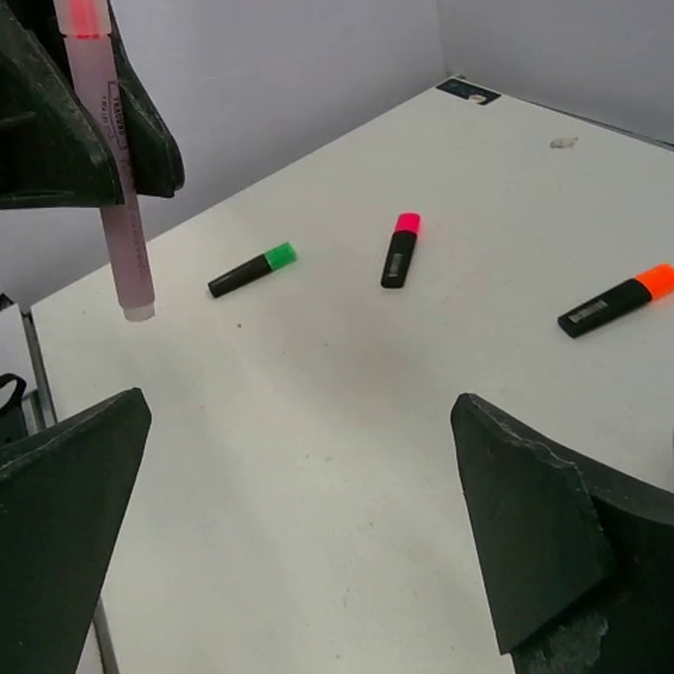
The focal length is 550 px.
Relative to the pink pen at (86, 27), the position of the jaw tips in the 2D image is lower.
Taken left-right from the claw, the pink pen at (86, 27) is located 0.053 m to the left.
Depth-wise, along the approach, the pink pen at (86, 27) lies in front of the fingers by 0.064 m.
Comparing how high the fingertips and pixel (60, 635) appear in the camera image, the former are higher.
